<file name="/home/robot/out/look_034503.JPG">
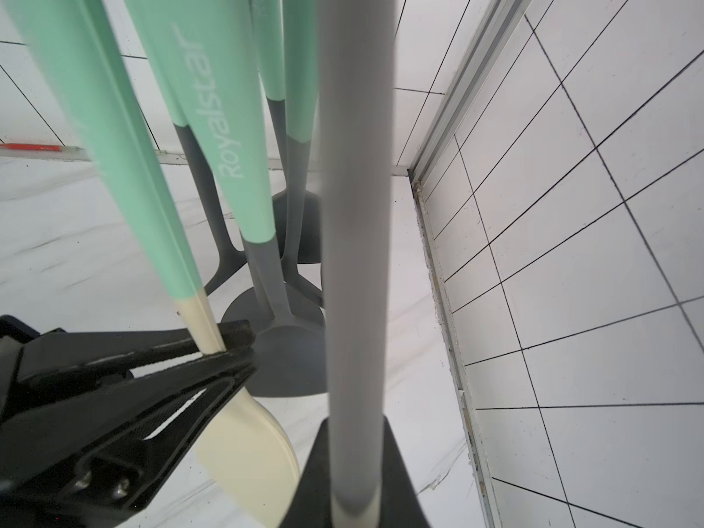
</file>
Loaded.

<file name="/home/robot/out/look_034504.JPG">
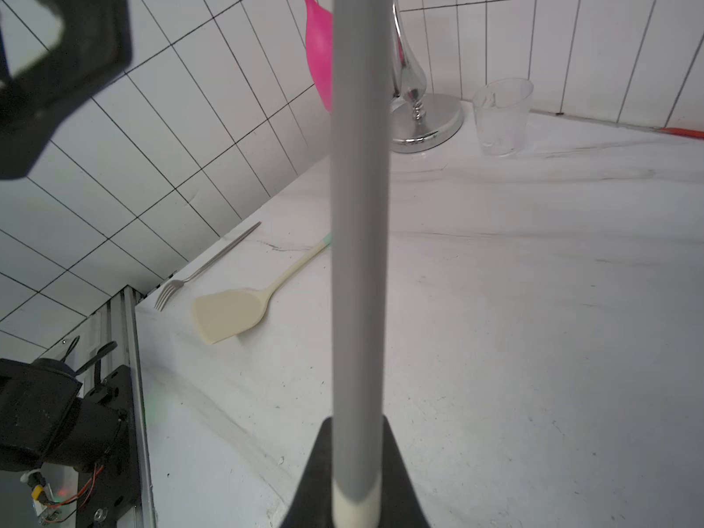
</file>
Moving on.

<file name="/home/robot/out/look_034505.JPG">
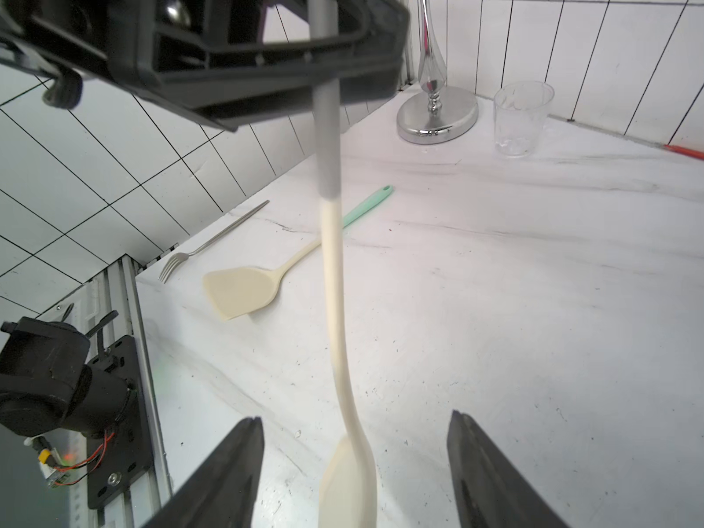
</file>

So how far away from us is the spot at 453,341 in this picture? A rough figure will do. 32cm
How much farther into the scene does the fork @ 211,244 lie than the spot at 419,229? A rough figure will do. 11cm
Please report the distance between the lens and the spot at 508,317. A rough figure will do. 32cm
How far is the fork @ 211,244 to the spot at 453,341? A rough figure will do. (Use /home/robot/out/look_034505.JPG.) 44cm
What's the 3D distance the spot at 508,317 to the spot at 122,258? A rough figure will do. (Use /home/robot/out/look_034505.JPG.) 67cm
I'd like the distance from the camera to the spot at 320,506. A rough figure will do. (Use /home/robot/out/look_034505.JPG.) 27cm
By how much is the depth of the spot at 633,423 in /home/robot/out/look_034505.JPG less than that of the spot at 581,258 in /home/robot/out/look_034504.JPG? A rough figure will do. 6cm
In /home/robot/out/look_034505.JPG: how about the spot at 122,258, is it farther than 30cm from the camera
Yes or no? yes
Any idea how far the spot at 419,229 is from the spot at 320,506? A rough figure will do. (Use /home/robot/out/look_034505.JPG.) 32cm
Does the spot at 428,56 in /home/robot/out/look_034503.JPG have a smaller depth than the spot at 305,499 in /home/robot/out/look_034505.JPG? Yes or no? no
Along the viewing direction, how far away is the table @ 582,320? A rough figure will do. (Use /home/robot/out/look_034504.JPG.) 27cm
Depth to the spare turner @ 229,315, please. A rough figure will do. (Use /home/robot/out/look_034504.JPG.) 40cm
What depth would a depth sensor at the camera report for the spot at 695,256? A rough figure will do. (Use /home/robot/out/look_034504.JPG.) 27cm
